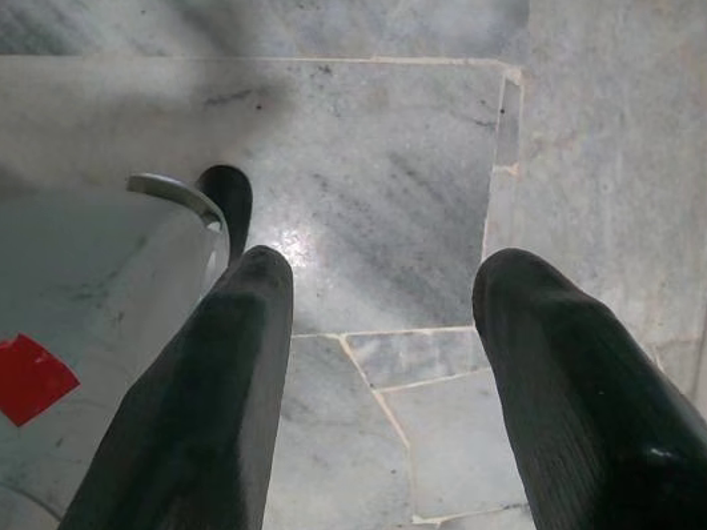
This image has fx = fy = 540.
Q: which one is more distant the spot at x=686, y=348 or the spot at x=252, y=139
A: spot at x=686, y=348
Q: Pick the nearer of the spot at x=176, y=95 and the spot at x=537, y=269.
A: spot at x=537, y=269
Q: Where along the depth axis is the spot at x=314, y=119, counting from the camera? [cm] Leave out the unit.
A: 61.4
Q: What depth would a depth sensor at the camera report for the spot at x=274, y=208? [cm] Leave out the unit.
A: 62.7
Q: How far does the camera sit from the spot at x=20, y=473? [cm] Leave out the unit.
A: 10.9
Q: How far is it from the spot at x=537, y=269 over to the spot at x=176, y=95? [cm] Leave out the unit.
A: 57.5
